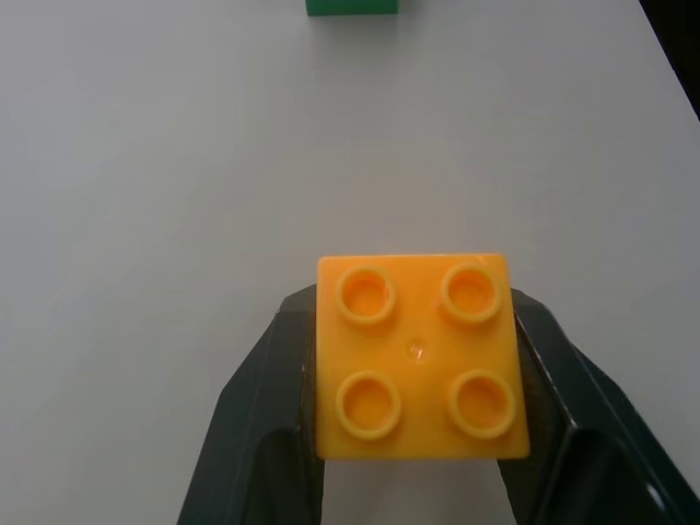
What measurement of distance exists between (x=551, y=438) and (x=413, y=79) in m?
0.12

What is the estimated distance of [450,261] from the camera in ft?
0.24

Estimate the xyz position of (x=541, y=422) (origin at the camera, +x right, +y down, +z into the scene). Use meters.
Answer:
(0.028, 0.023, 0.063)

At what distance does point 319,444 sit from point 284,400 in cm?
1.3

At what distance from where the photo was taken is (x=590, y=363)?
0.219 feet

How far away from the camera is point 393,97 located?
14.0cm

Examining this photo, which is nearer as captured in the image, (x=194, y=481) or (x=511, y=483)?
(x=194, y=481)

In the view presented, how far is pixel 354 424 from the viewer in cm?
6.5

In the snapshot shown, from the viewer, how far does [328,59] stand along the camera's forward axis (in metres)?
0.15

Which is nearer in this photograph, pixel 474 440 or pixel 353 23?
pixel 474 440

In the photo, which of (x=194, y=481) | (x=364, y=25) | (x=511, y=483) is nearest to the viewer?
(x=194, y=481)

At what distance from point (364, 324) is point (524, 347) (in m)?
0.03

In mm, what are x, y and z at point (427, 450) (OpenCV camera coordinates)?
(12, 29, 66)

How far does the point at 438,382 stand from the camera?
0.07 m

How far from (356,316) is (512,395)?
27mm

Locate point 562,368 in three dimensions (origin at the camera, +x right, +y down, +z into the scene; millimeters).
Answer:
(32, 16, 65)

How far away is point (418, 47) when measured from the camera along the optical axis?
0.15 m

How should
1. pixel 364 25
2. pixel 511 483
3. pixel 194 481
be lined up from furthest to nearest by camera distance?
pixel 364 25
pixel 511 483
pixel 194 481

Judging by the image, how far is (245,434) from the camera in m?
0.06

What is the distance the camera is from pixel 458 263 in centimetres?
7.4

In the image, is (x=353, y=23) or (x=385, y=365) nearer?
(x=385, y=365)

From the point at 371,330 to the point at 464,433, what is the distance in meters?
0.02
